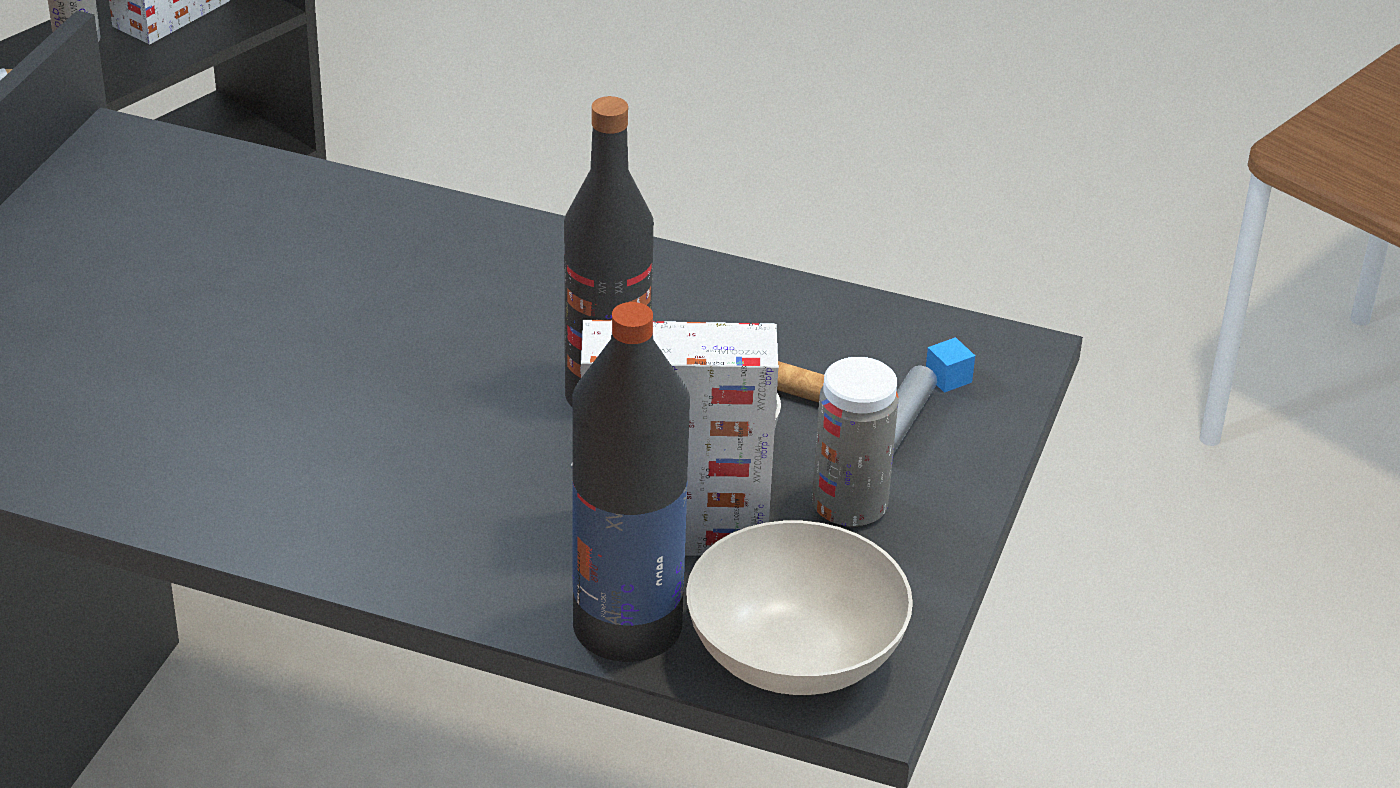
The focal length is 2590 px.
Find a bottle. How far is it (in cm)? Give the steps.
Pixel: (604, 236)
Edges: (564, 251), (652, 251)
Span in the image = 652 - 564 = 88 px
Actual span ≈ 7.4 cm
Depth = focal length * actual span / span in the image = 2590 * 7.4 / 88 = 217.8 cm
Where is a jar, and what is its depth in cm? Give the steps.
Pixel: (855, 441)
Edges: (846, 525), (863, 357)
Span in the image = sqrt((863 - 846)^2 + (525 - 357)^2) = 169 px
Actual span ≈ 14.6 cm
Depth = focal length * actual span / span in the image = 2590 * 14.6 / 169 = 223.8 cm
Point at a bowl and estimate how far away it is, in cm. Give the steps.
Pixel: (798, 606)
Edges: (689, 608), (911, 608)
Span in the image = 911 - 689 = 222 px
Actual span ≈ 17.5 cm
Depth = focal length * actual span / span in the image = 2590 * 17.5 / 222 = 204.2 cm
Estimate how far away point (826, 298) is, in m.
2.426
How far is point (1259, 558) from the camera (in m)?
3.314
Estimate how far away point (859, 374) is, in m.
2.113
